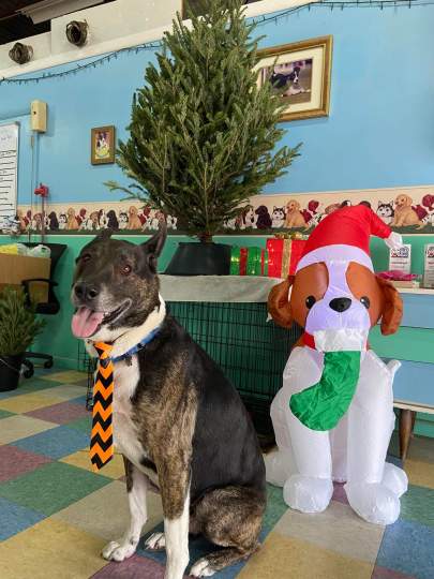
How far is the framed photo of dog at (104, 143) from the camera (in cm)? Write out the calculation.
Opposite edges: (102, 126), (102, 165)
Real span ≈ 36.0 cm
Span in pixels = 165 - 126 = 39 px
Focal length ≈ 410 px
Depth = focal length × real span / span in pixels = 410 × 36.0 / 39 = 378.5 cm
